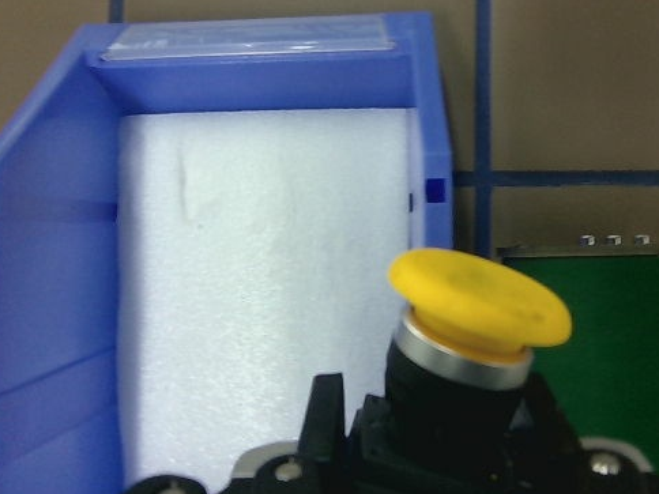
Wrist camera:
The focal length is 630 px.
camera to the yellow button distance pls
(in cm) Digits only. 13.0
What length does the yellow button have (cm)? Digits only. 3.9
